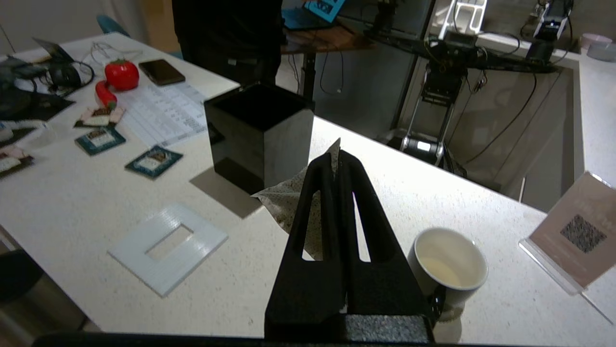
Distance of the spot near (x=284, y=202) from the lens? Measure in centimeters. Round it. Digits only. 13
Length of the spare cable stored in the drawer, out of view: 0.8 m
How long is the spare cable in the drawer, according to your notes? 0.8 m
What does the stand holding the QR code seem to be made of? Clear plastic, it seems.
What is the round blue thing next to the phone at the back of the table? It's red, not blue.
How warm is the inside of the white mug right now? I can't tell its temperature from a photo.
